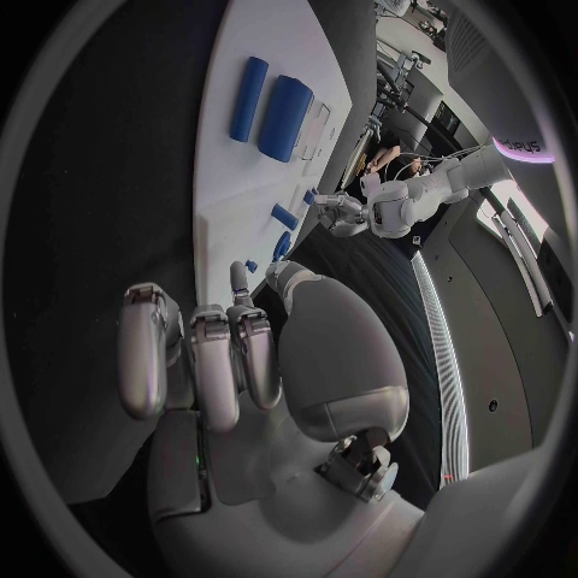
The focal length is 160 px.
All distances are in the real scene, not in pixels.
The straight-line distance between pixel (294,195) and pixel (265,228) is 108 mm.
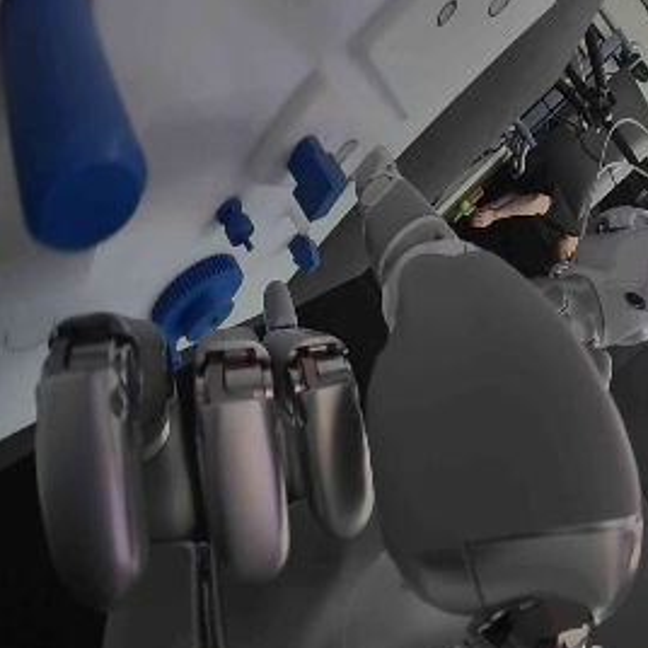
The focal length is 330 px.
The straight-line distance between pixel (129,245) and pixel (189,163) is 36 mm.
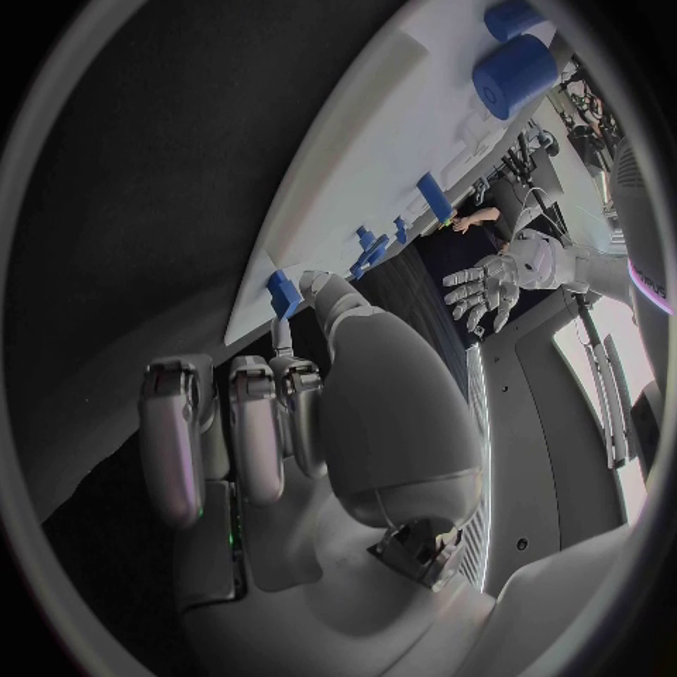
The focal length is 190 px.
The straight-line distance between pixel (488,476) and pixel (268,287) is 2002 mm.
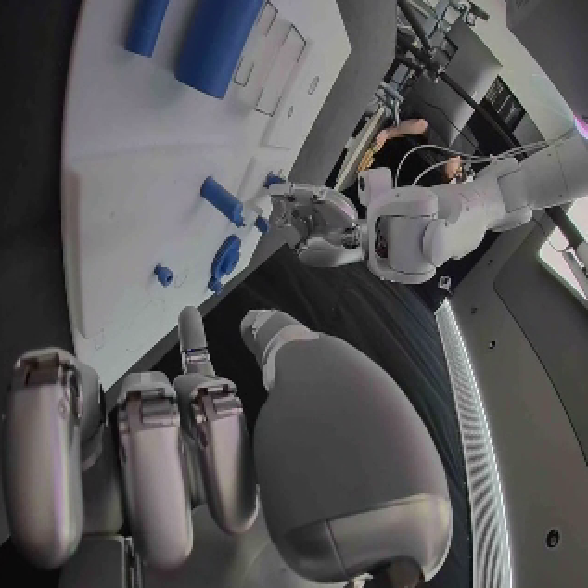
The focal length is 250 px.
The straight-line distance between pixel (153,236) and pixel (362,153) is 1932 mm.
